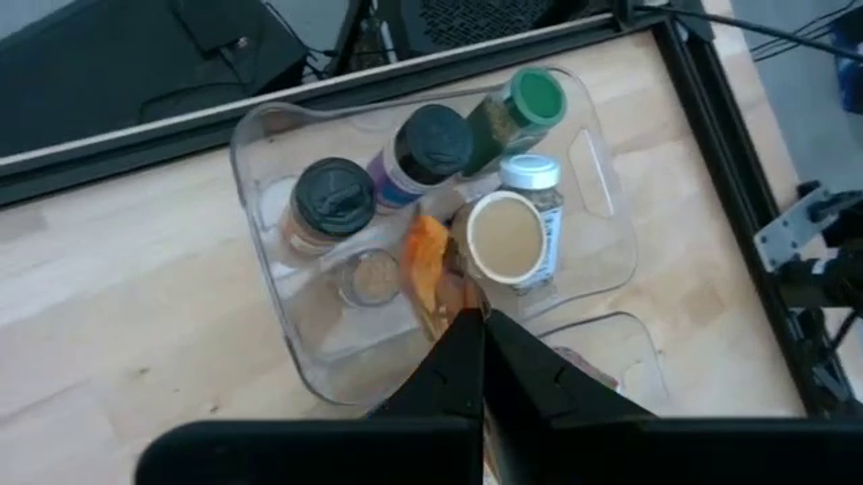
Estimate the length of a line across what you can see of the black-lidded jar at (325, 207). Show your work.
Physical size ≈ 4.2 cm
Opposite edges: (292, 191), (364, 227)
Size in pixels = √((364 − 292)² + (227 − 191)²) = 80 px
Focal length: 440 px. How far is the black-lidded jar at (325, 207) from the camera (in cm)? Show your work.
Distance = focal length × physical size ÷ size in pixels = 440 × 4.2 ÷ 80 = 23.1 cm
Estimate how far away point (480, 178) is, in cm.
38.8
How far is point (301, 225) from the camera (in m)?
0.24
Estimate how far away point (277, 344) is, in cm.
31.3
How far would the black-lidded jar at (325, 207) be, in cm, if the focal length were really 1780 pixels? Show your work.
Distance = focal length × physical size ÷ size in pixels = 1780 × 4.2 ÷ 80 = 93.5 cm
